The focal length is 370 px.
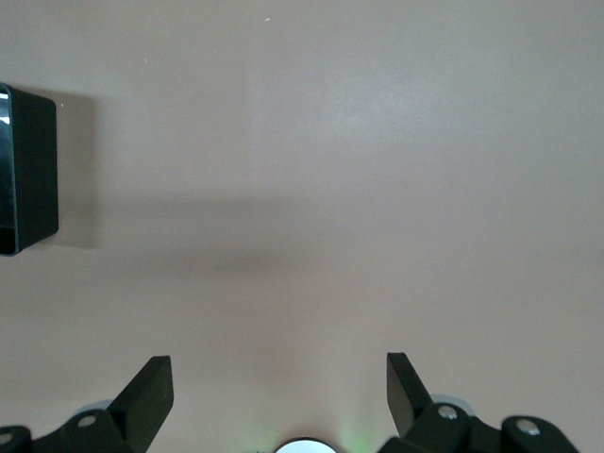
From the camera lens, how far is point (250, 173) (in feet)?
1.953

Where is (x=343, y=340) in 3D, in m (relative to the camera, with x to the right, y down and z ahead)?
(0.071, 0.203, 0.659)

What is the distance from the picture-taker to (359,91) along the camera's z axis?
563 millimetres

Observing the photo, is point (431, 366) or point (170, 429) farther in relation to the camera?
point (170, 429)

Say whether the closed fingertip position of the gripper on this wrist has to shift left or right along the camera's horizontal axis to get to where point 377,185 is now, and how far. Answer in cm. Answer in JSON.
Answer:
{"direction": "right", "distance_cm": 13.0}

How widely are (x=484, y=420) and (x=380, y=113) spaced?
0.602m

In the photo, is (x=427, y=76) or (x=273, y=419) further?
(x=273, y=419)

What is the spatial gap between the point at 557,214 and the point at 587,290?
151 mm

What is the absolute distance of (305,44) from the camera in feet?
1.802

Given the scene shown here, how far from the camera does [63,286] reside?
650 mm

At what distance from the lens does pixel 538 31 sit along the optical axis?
1.763ft

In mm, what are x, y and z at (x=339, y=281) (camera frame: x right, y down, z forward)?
(60, 93, 633)

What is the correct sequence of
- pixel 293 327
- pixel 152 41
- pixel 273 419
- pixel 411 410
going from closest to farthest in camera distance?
1. pixel 411 410
2. pixel 152 41
3. pixel 293 327
4. pixel 273 419

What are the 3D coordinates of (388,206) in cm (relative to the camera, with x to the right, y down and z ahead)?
(13.8, -3.6, 60.2)

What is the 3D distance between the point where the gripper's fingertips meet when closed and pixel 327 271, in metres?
0.469

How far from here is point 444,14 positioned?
1.757ft

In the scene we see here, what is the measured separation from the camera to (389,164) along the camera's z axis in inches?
23.11

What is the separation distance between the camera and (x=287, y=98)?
0.568 m

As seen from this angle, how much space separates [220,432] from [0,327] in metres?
0.456

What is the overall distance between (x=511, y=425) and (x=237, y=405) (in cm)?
68.9

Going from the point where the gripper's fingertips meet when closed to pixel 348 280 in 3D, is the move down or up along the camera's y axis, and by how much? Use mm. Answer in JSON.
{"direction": "down", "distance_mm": 32}

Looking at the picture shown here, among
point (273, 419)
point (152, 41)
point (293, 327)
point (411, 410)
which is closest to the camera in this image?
point (411, 410)

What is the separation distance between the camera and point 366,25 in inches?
21.33

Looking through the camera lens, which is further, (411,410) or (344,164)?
(344,164)

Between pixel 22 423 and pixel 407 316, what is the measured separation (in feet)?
2.556

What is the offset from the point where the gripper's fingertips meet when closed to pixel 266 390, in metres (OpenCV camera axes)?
(-0.061, 0.247, 0.523)

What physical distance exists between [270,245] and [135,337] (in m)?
0.310
